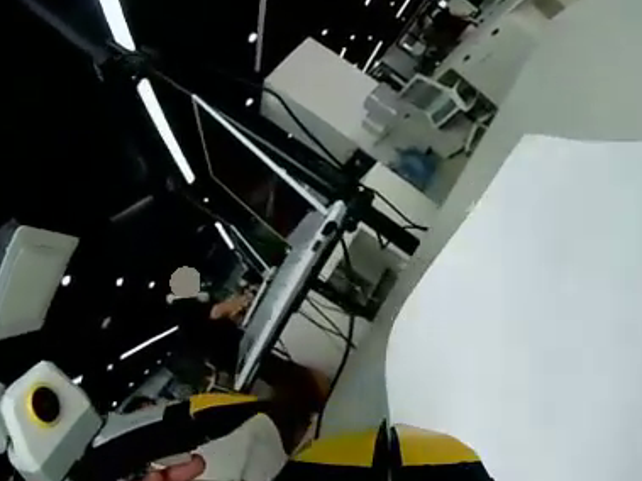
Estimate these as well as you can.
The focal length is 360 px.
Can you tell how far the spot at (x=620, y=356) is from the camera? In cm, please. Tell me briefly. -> Close to 11.8 cm.
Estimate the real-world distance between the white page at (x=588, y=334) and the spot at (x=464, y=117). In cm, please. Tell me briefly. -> The distance is about 321.7 cm.
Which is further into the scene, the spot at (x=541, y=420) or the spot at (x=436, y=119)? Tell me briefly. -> The spot at (x=436, y=119) is more distant.
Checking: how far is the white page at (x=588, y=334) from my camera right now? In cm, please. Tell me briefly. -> Roughly 14.5 cm from the viewpoint.
